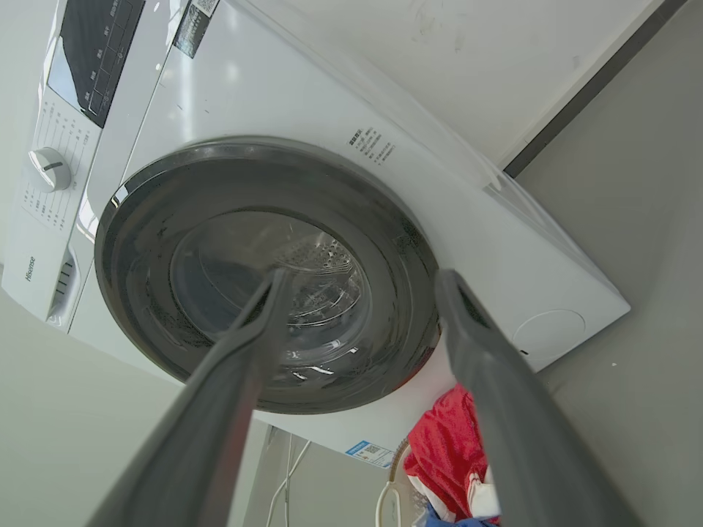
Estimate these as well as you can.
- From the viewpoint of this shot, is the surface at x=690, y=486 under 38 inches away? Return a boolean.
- True
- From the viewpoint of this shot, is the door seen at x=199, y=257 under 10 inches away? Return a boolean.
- False
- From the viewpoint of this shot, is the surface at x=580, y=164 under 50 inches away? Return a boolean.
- True
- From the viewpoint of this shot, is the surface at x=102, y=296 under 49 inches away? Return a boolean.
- True
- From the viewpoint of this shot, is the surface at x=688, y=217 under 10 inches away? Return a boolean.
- False
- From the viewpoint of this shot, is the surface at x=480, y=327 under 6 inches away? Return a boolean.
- True
